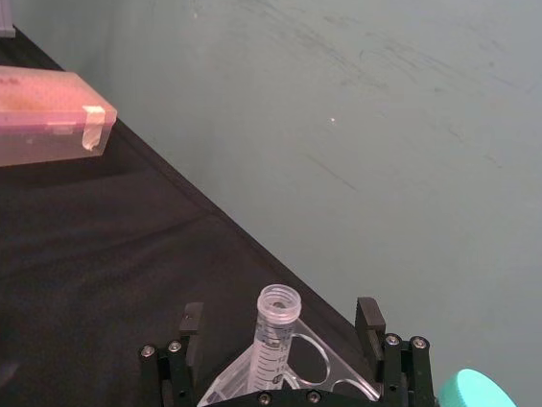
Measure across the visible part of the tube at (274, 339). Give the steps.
Physical size ≈ 1.6 cm
Opposite edges: (254, 337), (291, 342)
Apparent size = √((291 - 254)² + (342 - 337)²) = 37 px
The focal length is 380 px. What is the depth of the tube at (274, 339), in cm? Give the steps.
Distance from the camera = focal length × physical size / apparent size = 380 × 1.6 / 37 = 16.4 cm
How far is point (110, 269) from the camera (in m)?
0.288
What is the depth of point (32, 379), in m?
0.204
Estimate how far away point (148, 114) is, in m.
0.936
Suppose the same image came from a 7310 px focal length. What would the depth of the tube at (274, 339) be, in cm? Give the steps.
Distance from the camera = focal length × physical size / apparent size = 7310 × 1.6 / 37 = 316.1 cm
